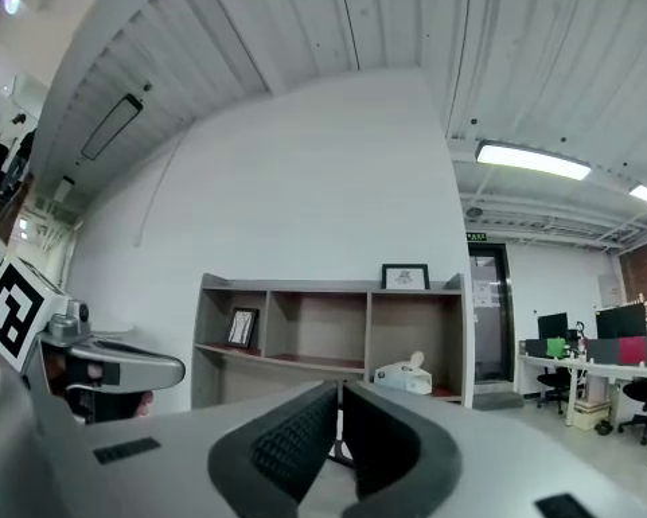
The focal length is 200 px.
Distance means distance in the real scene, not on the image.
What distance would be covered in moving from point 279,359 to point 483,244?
381.2cm

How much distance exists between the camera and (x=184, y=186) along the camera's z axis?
1.256m

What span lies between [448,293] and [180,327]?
3.680ft

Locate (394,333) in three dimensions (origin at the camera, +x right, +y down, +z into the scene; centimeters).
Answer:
(22.3, 23.1, 58.4)

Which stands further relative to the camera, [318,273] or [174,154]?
[174,154]

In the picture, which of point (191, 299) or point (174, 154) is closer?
point (191, 299)

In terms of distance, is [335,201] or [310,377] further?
[335,201]

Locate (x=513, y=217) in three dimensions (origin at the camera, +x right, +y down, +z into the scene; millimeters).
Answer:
(2862, -735, 2362)

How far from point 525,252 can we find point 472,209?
5.429 ft

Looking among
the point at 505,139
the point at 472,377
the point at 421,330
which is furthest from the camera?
the point at 505,139

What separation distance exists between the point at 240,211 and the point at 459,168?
2.184 metres

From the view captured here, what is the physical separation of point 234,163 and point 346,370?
1240 mm

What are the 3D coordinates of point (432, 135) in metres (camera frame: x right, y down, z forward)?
(0.494, -0.599, 0.818)

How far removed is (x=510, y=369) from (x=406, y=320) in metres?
3.334

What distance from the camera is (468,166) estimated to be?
5.866ft

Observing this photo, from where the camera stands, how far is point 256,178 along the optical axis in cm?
102.3

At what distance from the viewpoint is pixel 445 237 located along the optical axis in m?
0.640

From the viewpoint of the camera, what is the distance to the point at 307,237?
79.9cm

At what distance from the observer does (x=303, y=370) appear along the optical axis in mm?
623

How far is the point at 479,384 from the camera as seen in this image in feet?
7.016

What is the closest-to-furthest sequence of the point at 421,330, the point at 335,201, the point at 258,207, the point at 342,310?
the point at 421,330
the point at 342,310
the point at 335,201
the point at 258,207

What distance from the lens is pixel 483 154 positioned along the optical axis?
47.70 inches

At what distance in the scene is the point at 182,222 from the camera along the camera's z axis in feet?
3.654
